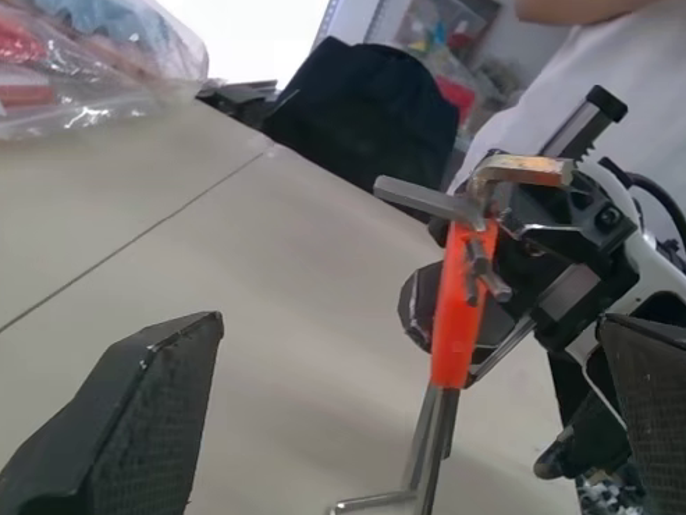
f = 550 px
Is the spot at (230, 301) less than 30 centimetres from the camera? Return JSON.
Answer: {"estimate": false}
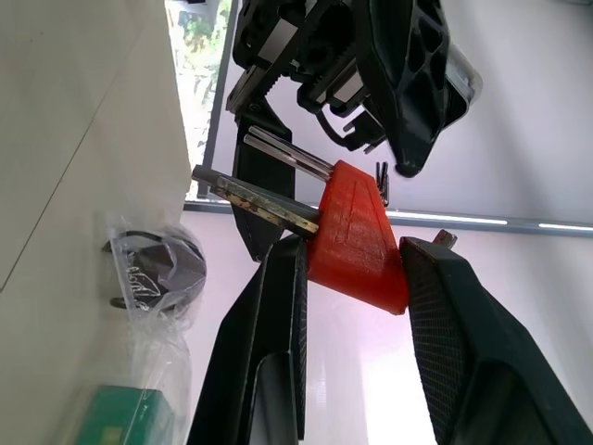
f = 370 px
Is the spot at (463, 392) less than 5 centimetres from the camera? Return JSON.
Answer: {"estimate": false}
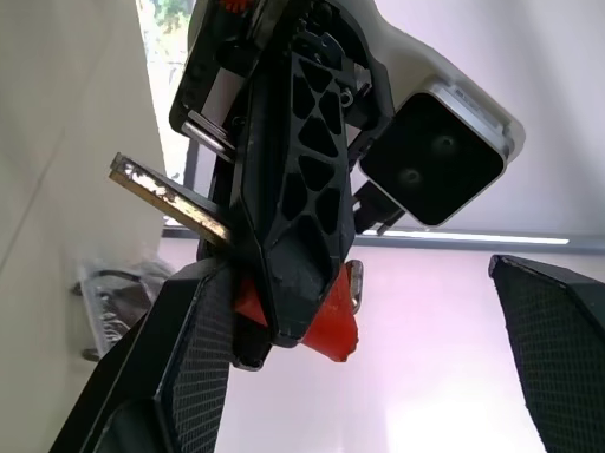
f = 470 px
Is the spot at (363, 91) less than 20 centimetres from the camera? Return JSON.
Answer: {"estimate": true}
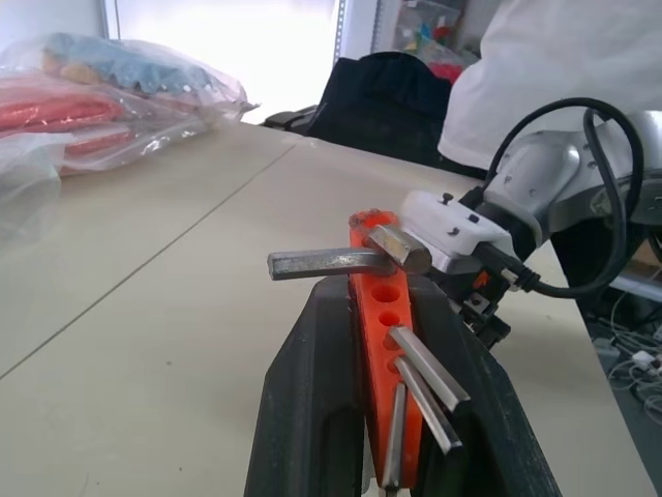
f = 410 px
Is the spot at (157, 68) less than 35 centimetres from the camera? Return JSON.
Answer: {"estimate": false}
